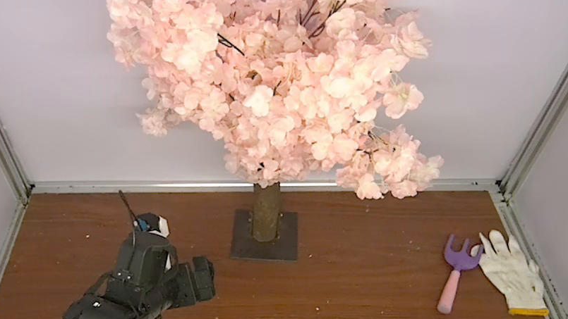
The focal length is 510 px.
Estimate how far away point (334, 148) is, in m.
0.75
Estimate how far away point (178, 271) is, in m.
0.75
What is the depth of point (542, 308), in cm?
100.6
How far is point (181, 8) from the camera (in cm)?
63.3
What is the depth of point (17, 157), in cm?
121.8
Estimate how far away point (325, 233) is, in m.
1.14
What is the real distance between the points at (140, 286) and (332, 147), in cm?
34.2
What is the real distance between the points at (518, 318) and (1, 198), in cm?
116.2
